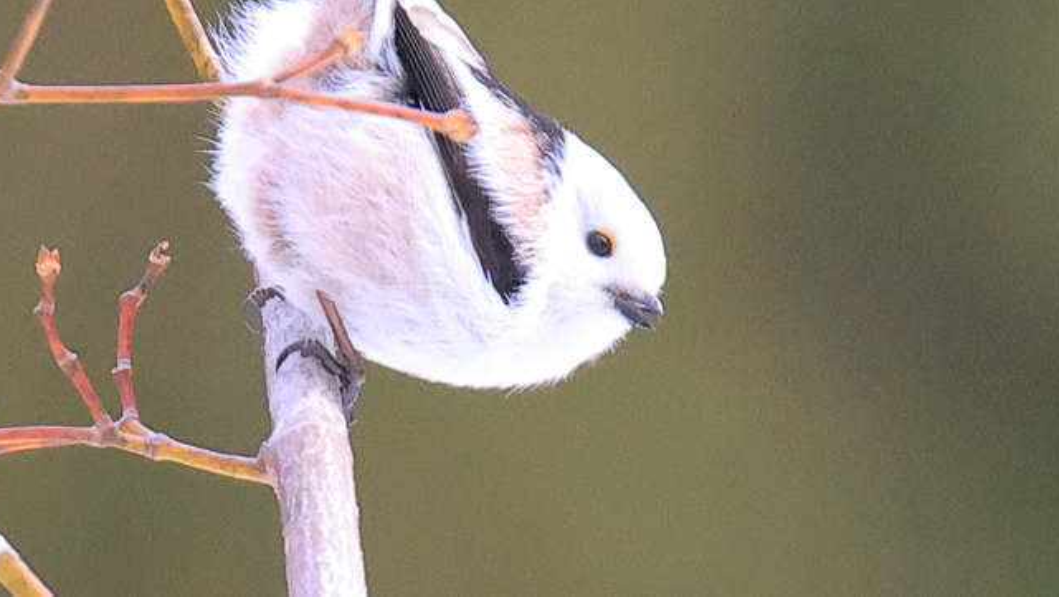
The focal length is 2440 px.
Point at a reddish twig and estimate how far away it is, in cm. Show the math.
Location: (58, 343)
Endpoints: (37, 257), (94, 427)
Size in the image = sqrt((94 - 37)^2 + (427 - 257)^2) = 179 px
Real size ≈ 2.4 cm
Distance = focal length * real size / size in the image = 2440 * 2.4 / 179 = 32.7 cm
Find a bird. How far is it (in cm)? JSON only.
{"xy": [415, 189], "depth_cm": 40.4}
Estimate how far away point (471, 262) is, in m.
0.398
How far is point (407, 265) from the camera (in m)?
0.397
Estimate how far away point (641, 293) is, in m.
0.416
